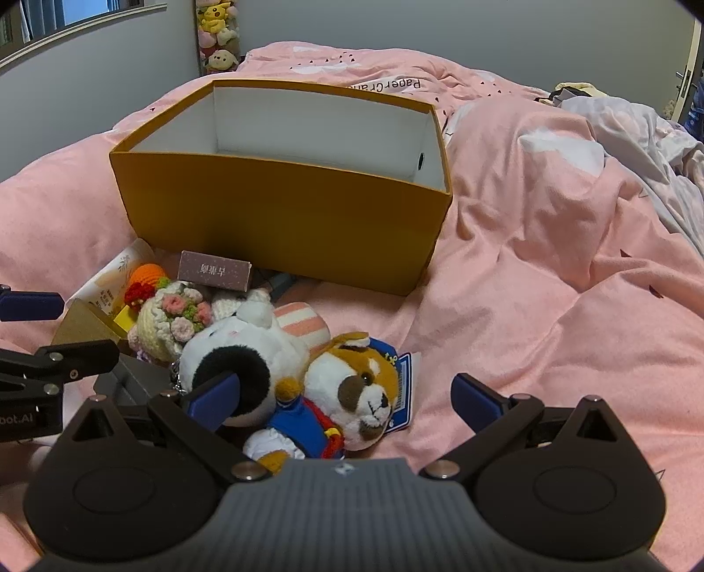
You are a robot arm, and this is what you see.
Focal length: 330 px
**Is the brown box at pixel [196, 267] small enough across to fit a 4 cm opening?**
Yes

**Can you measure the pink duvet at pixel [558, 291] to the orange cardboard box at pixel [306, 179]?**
roughly 21.4 cm

